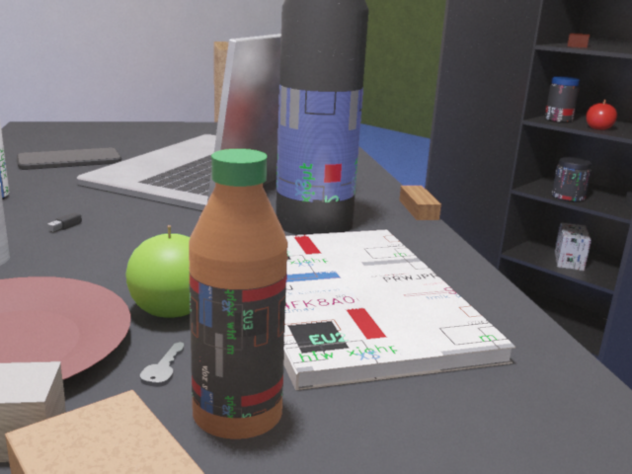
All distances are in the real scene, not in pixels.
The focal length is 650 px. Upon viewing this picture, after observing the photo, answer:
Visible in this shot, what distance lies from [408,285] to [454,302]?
0.04 m

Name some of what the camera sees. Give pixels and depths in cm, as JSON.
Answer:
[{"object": "block", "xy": [420, 202], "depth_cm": 76.8}, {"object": "book", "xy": [375, 314], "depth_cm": 51.3}]

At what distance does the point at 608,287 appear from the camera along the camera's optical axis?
67.46 inches

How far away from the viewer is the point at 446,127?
1.70m

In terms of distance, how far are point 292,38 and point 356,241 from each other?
0.21 meters

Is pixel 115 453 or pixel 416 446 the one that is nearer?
pixel 115 453

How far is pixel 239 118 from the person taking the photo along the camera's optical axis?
2.416ft

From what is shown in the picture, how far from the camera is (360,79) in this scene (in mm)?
665

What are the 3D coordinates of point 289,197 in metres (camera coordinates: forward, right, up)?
(0.696, -0.028, 0.042)

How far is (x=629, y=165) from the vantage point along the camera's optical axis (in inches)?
72.52

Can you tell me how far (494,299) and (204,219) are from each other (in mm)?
322

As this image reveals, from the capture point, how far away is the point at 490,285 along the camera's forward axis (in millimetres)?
608

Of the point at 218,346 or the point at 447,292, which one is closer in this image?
the point at 218,346

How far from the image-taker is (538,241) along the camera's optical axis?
6.583ft

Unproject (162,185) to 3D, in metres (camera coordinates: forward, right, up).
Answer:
(0.807, -0.192, 0.065)

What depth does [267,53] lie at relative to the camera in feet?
2.44

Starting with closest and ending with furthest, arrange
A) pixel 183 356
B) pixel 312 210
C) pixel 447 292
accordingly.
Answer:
pixel 183 356 < pixel 447 292 < pixel 312 210

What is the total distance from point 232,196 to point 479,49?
1.45m
